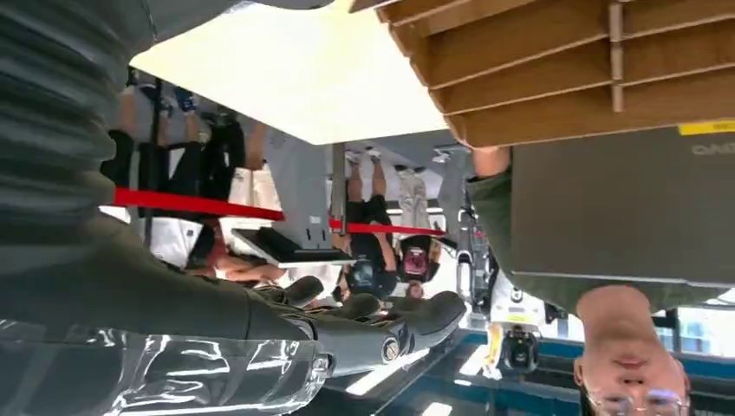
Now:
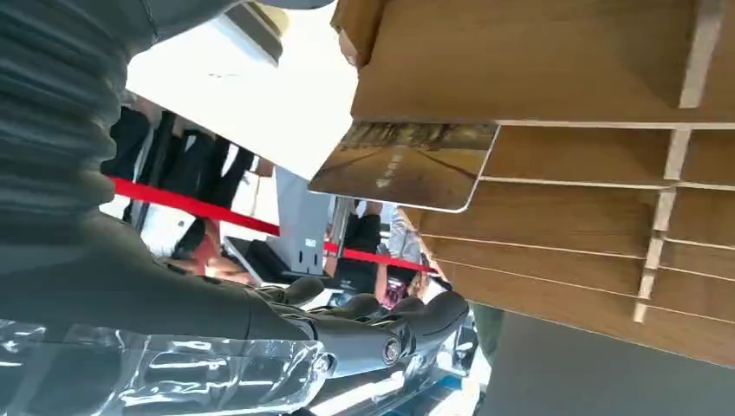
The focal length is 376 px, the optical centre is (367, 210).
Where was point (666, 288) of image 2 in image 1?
[632, 62]
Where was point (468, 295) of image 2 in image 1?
[479, 141]
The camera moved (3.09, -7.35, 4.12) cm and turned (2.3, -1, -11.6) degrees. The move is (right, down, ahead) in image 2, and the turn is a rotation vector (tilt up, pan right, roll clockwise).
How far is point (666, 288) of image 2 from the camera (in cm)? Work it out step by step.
In image 1: (632, 62)
Lens distortion: small
With the camera's turn undone = (632, 62) rotated by (-2.3, 1, 11.6) degrees = (662, 134)
Shift in y = 134 - 288 = -154 px
Pixels from centre = 134 - 210 = -76 px
Depth = (focal length · move down - pixels from centre · move ahead) / shift = (376 · (-7.35) - (-76) · 4.12) / (-154) = (-2763.6 - (-313.12)) / (-154) = -2450.48 / (-154) = 15.9 cm
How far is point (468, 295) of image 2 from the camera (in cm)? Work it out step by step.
In image 1: (479, 141)
Lens distortion: small
With the camera's turn undone = (479, 141) rotated by (-2.3, 1, 11.6) degrees = (496, 181)
Shift in y = 181 - 295 = -114 px
Pixels from centre = 181 - 210 = -29 px
Depth = (focal length · move down - pixels from centre · move ahead) / shift = (376 · (-7.35) - (-29) · 4.12) / (-114) = (-2763.6 - (-119.48)) / (-114) = -2644.12 / (-114) = 23.2 cm
